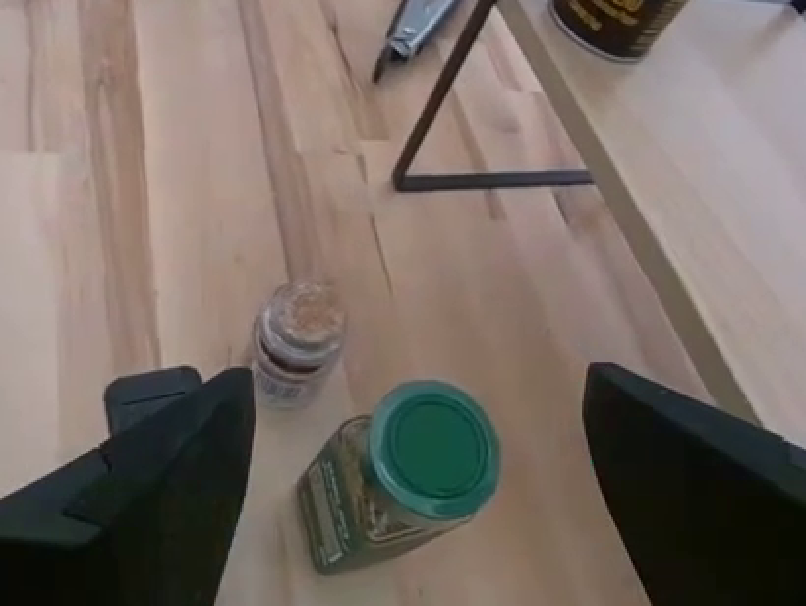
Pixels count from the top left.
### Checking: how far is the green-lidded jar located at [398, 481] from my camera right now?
About 18.9 cm.

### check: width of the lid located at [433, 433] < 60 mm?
Yes.

